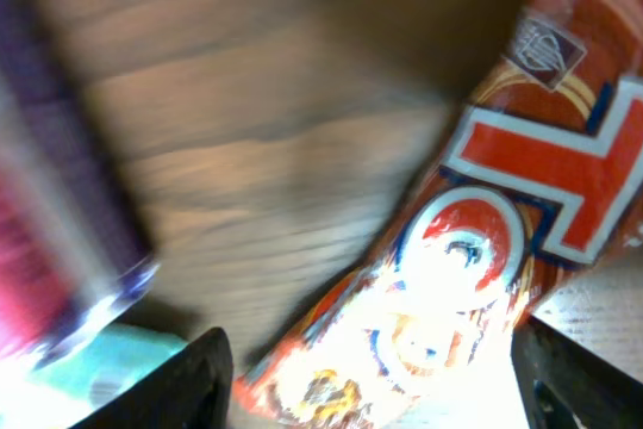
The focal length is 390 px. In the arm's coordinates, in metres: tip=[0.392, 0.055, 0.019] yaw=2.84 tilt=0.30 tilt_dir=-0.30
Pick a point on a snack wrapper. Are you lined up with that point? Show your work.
Snack wrapper: pixel (594, 147)
Where the gripper would land: (373, 320)
Offset right in the image ≈ 0.044 m
Offset up in the image ≈ 0.050 m
Image right, in the arm's axes = (cos(yaw), sin(yaw)) = (cos(2.84), sin(2.84)) = (-0.955, 0.297)
Image up, in the arm's axes = (-sin(yaw), cos(yaw)) = (-0.297, -0.955)
Move = offset right × image right + offset up × image up = 0.044 × (-0.955, 0.297) + 0.050 × (-0.297, -0.955) = (-0.057, -0.035) m
New position = tip + move = (0.392, 0.055) + (-0.057, -0.035) = (0.335, 0.020) m
Distance to move = √((-0.057)² + (-0.035)²) = 0.067 m
Lined up (within 0.02 m)? 0.067 ≥ 0.02, so no
